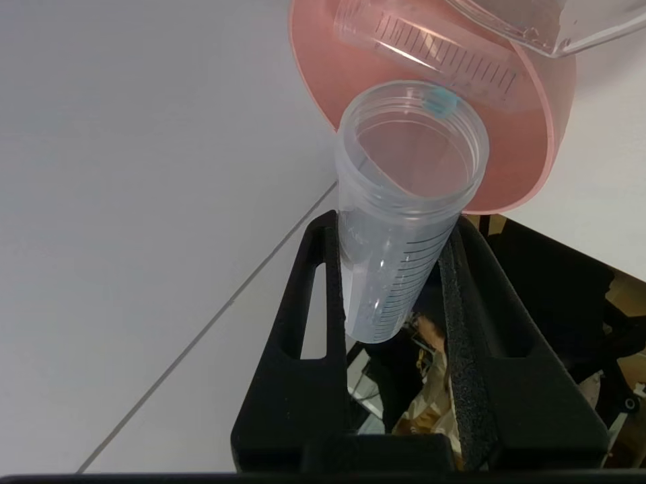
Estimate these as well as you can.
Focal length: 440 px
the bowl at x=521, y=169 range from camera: 8.5 inches
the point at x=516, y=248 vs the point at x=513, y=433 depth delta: 30.8 inches
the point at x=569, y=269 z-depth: 32.5 inches
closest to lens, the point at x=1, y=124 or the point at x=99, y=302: the point at x=1, y=124
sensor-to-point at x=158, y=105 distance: 10.6 inches
